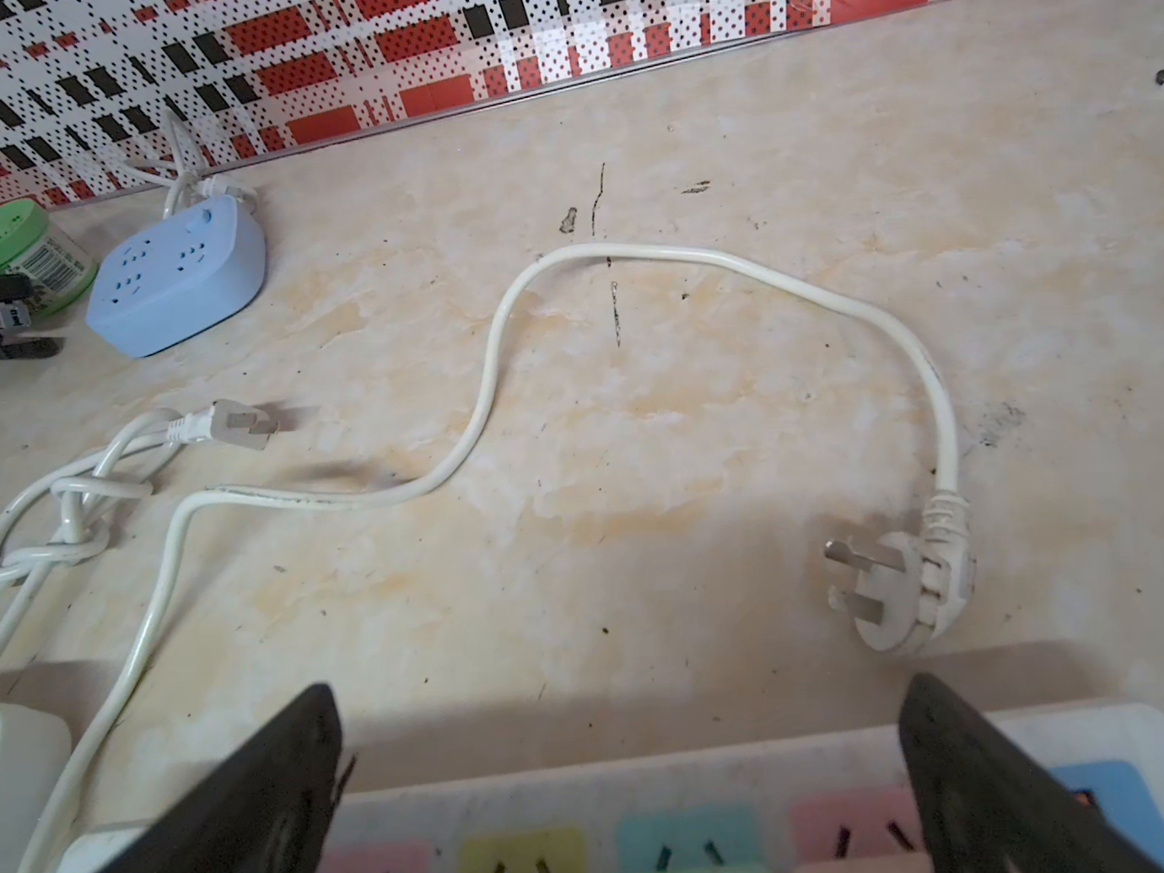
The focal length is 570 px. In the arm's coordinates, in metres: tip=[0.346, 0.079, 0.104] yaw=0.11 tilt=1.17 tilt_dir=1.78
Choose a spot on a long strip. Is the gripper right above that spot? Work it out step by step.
Long strip: at (668, 776)
Going straight down, the gripper lands at: (663, 778)
Gap right in the picture: about 0.001 m
Gap up in the picture: about 0.001 m
Picture right, in the arm's axes = (cos(yaw), sin(yaw)) = (cos(0.11), sin(0.11)) = (0.994, 0.110)
Picture up, in the arm's axes = (-sin(yaw), cos(yaw)) = (-0.110, 0.994)
Move = gap right * picture right + gap up * picture up = 0.001 * (0.994, 0.110) + 0.001 * (-0.110, 0.994) = (0.001, 0.001) m
Goal = tip + move = (0.346, 0.079) + (0.001, 0.001) = (0.347, 0.080) m
Length of the move = sqrt(0.001^2 + 0.001^2) = 0.001 m
Lined up (within 0.02 m)? 0.001 < 0.02, so yes
